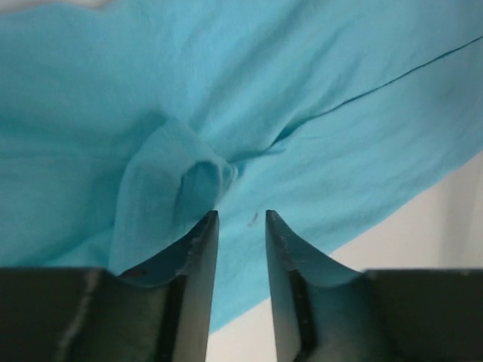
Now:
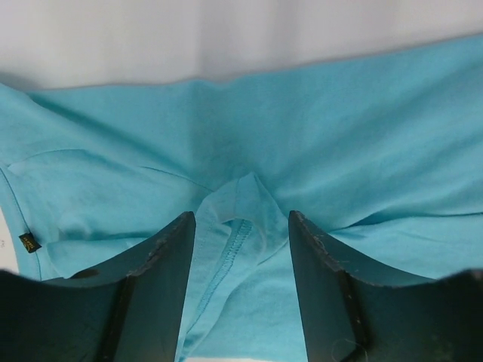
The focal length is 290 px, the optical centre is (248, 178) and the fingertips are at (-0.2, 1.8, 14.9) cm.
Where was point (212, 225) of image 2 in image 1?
[155, 188]
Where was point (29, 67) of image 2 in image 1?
out of view
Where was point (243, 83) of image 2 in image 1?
[130, 8]
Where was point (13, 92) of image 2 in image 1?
out of view
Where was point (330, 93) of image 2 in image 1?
[224, 14]
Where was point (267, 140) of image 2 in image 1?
[173, 77]
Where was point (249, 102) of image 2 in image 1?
[144, 33]
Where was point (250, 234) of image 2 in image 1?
[197, 184]
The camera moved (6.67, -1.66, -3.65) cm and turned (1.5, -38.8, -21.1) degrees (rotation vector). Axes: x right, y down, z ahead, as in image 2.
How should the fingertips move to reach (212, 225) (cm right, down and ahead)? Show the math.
Same point in image 1: (155, 188)
Lens distortion: small
Without the rotation = (155, 188) rotated by (-1.5, 38.8, 21.1) degrees = (356, 199)
Shift in x = 356 − 212 = 144 px
Pixels from centre = 356 − 248 = 108 px
Depth = (focal length × move right − pixels from centre × move ahead) / shift = (290 × 6.67 − 108 × (-3.65)) / 144 = (1934.3 − (-394.2)) / 144 = 2328.5 / 144 = 16.2 cm
Right of the camera = (x − centre x) × depth / focal length = (212 − 248) × 16.2 / 290 = -2.0 cm
Down from the camera = (y − centre y) × depth / focal length = (225 − 178) × 16.2 / 290 = 2.6 cm
From the fingertips = (right, down, depth) − fingertips = (-2.0, 2.6, 16.2) − (-0.2, 1.8, 14.9) = (-1.8, 0.8, 1.3) cm
Would the fingertips close on that exact spot? maybe
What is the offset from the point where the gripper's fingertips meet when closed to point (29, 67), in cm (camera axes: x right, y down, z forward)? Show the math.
Same point in image 1: out of view, so can't triangulate
Depth ≈ 19.3 cm
Right of the camera ≈ -14.9 cm
Down from the camera ≈ -7.5 cm
From the fingertips = (right, down, depth) − fingertips = (-14.9, -7.5, 19.3) − (-0.2, 1.8, 14.9) = (-14.7, -9.3, 4.4) cm
Would the fingertips close on that exact spot? no
